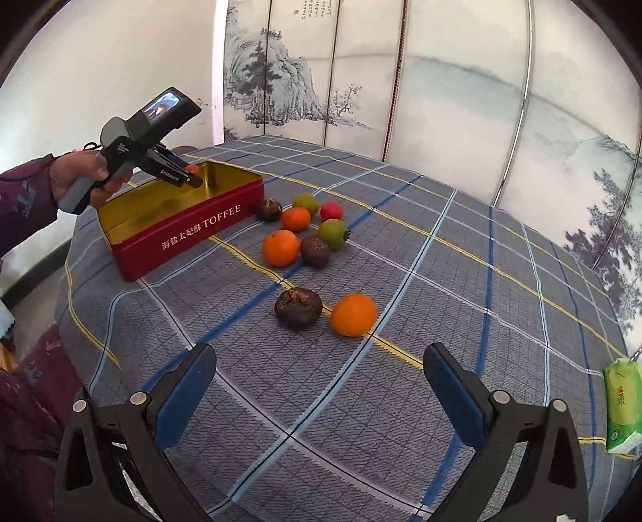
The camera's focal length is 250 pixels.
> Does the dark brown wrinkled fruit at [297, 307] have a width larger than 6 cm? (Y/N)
N
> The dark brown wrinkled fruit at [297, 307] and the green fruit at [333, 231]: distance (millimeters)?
about 115 mm
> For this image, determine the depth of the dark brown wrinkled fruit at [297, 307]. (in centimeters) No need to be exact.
about 20 cm
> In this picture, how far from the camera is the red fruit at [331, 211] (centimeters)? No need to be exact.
about 33 cm
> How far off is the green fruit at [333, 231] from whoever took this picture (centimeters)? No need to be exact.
about 28 cm
